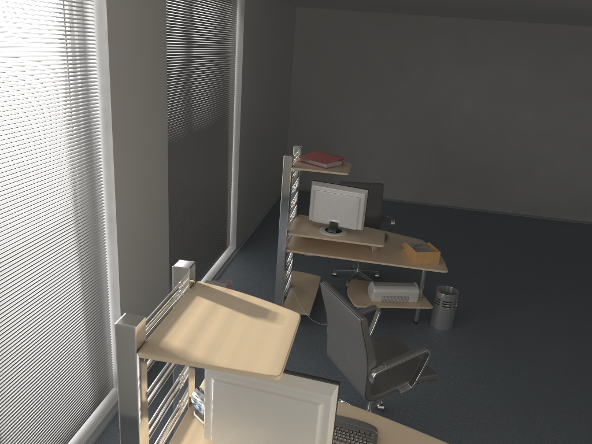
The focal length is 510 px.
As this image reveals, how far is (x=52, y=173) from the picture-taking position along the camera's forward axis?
2.64 meters

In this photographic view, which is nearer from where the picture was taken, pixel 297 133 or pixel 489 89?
pixel 489 89

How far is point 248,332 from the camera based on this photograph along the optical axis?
5.94 feet

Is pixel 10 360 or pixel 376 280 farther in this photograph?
pixel 376 280

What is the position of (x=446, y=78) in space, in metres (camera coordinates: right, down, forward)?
(2.38, -2.26, 8.11)

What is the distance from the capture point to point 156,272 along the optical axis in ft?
12.8

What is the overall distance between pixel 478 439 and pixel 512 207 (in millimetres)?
5863

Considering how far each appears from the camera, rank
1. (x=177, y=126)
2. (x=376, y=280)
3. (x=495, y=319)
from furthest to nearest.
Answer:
1. (x=376, y=280)
2. (x=495, y=319)
3. (x=177, y=126)

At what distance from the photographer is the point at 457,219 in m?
8.14

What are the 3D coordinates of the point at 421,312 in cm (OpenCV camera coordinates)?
(126, 91, 513)

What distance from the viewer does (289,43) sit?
7.94 m

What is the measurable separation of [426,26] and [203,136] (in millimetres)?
4801

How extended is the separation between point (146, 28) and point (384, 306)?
2.97 metres

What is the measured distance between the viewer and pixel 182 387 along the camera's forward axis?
2255 mm

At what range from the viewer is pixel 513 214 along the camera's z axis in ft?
28.1

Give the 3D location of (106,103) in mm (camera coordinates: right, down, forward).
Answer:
(-1095, -685, 2957)

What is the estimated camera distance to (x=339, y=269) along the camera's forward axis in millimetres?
5969

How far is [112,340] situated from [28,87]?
1814mm

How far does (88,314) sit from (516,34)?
7.35 m

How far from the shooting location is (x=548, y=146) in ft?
26.8

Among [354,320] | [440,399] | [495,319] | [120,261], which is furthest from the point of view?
[495,319]

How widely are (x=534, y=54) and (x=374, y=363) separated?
6.68 metres

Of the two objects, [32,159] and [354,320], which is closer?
[32,159]
